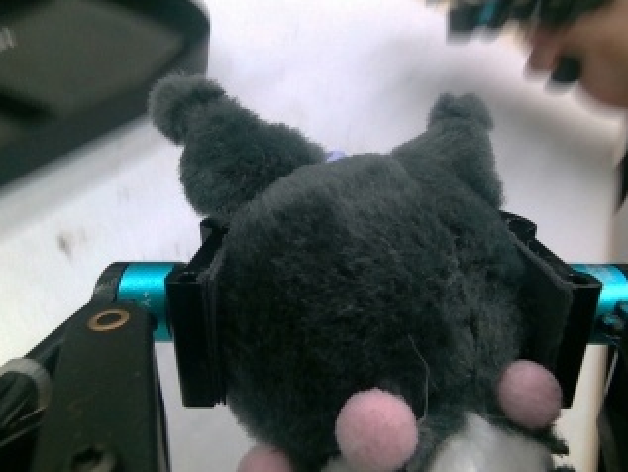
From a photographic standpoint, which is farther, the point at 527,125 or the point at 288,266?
the point at 527,125

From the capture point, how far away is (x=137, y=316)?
0.235 ft

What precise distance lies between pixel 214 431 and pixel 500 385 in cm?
13.1

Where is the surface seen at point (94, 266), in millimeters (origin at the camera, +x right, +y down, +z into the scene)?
(-103, 14, 203)

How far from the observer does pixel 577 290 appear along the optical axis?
0.073m

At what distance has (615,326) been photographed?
7.9 cm

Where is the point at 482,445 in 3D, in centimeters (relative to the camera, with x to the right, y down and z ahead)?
(2.7, 3.4, 6.8)

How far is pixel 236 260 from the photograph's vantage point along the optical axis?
8.0 cm

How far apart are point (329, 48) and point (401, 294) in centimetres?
40.7

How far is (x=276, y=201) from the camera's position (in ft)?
0.261

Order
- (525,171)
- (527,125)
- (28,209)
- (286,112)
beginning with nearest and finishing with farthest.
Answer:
(28,209), (286,112), (525,171), (527,125)

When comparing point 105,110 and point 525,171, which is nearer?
point 105,110

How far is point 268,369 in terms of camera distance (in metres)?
0.076

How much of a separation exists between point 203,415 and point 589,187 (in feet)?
1.215

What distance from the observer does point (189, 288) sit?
0.253 feet

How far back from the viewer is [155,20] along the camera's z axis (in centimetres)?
33.6

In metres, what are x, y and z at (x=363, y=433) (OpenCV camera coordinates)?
(0.007, 0.029, 0.063)

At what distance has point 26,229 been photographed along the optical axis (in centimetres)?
20.7

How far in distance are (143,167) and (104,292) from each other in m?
0.185

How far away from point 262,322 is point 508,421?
0.150 feet

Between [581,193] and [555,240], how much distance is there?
85 mm

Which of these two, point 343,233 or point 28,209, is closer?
point 343,233

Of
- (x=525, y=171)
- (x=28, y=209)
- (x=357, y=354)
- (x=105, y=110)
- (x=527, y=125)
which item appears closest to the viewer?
(x=357, y=354)
